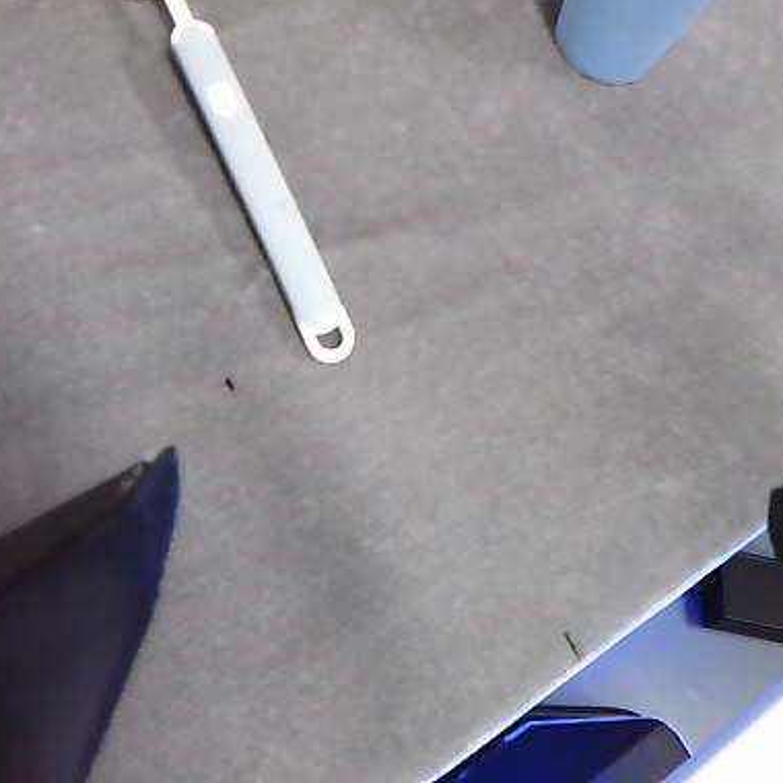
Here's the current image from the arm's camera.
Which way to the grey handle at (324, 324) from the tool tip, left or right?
Left
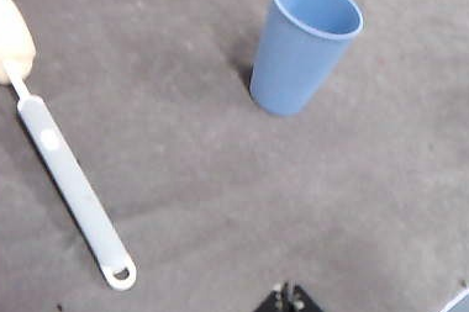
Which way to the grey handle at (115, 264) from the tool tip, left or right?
Left
